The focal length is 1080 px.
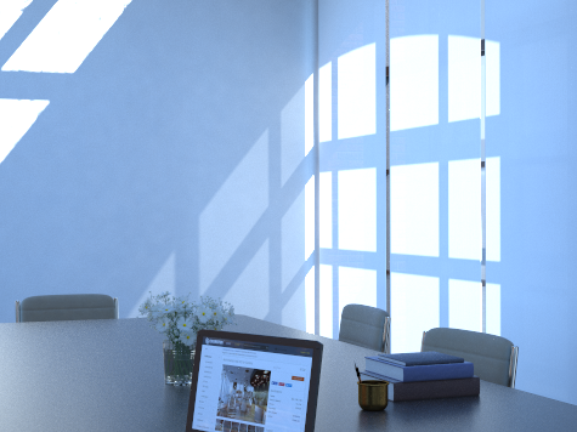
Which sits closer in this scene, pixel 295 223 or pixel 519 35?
pixel 519 35

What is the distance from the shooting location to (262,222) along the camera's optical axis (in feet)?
29.0

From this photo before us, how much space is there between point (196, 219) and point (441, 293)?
7.88ft

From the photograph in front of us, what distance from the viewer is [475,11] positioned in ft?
21.8

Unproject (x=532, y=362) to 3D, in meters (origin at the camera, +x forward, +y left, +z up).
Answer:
(6.10, -1.37, -0.82)

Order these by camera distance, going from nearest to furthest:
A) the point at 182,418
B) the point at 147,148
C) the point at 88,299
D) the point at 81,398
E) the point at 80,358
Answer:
the point at 182,418, the point at 81,398, the point at 80,358, the point at 88,299, the point at 147,148

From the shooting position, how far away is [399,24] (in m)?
7.58

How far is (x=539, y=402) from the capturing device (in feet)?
10.4

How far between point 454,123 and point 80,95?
3034 mm

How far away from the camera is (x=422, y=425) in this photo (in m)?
2.83

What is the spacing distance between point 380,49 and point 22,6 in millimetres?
2731

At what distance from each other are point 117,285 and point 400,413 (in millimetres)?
5639

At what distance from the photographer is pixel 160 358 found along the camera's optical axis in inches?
162

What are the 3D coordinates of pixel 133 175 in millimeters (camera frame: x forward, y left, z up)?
(8437, 1225, 320)

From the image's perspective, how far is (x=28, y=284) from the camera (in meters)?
8.14

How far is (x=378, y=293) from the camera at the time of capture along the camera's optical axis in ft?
25.9

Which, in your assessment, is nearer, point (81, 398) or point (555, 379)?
point (81, 398)

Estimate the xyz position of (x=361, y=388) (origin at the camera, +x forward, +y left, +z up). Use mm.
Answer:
(3032, -204, -486)

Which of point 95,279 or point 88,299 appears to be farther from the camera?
point 95,279

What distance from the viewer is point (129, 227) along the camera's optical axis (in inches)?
332

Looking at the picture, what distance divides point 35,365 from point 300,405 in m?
1.84

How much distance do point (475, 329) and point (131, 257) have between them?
2.99 metres

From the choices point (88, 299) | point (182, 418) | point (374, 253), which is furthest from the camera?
point (374, 253)
